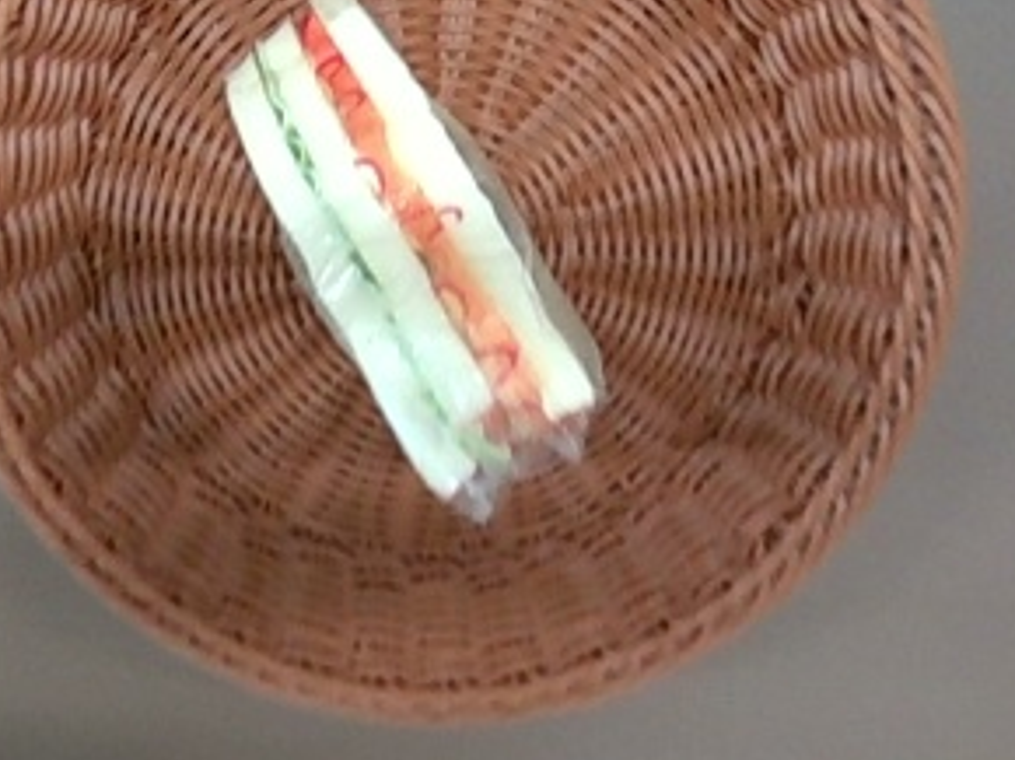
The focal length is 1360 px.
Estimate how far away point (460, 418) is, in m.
0.322
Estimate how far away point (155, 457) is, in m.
0.442
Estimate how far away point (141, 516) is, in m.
0.431
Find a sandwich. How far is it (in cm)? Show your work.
Location: (407, 243)
Edge pixels: (316, 306), (497, 193)
Size in pixels = √((497 - 316)² + (306 - 193)²) = 213 px
Physical size ≈ 5.4 cm
Distance from the camera = focal length · physical size / size in pixels = 1360 · 5.4 / 213 = 34.5 cm
